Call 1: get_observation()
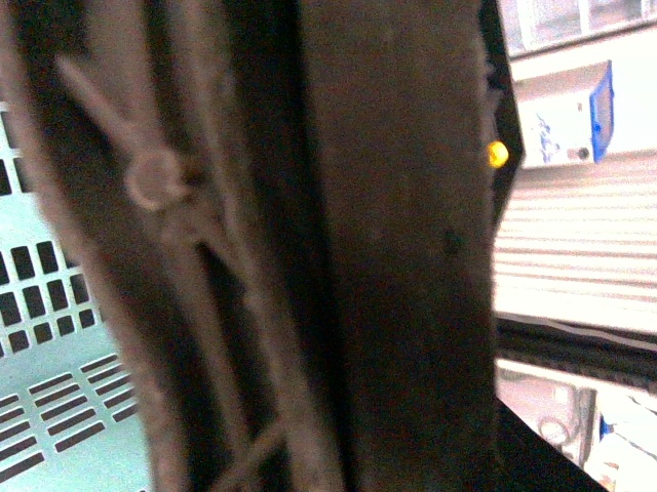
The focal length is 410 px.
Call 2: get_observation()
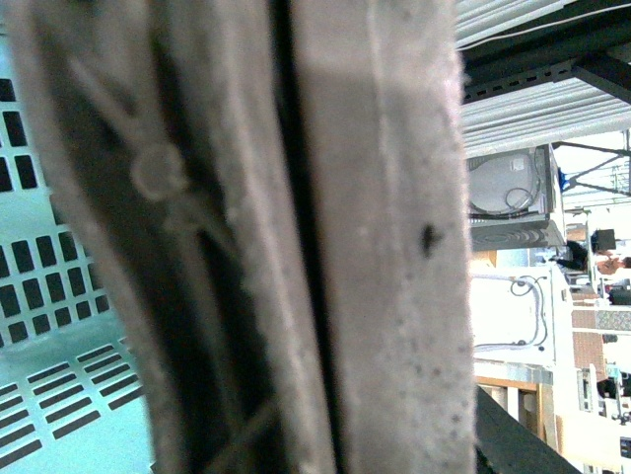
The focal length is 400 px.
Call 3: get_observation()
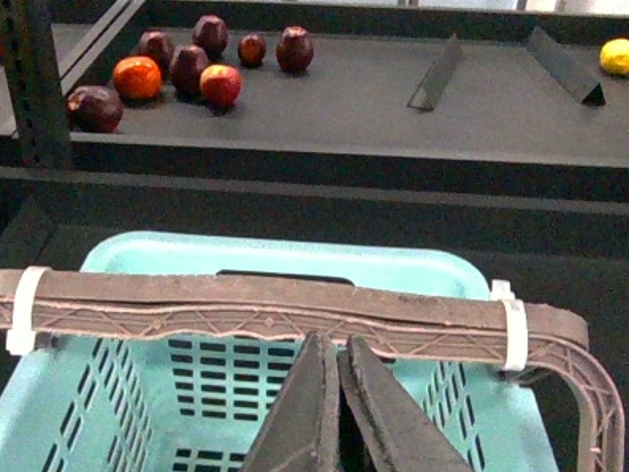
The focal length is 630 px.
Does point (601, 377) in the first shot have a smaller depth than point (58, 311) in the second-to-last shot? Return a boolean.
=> False
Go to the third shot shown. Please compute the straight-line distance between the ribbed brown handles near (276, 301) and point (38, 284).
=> Approximately 10.0 cm
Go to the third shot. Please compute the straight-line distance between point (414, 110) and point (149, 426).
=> Approximately 80.4 cm
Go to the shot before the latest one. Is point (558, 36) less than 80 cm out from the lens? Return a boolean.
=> True
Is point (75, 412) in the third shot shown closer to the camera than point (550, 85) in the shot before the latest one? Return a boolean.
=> True
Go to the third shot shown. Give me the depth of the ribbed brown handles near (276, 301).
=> Approximately 25.5 cm
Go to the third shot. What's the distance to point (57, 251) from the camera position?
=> Approximately 76.4 cm
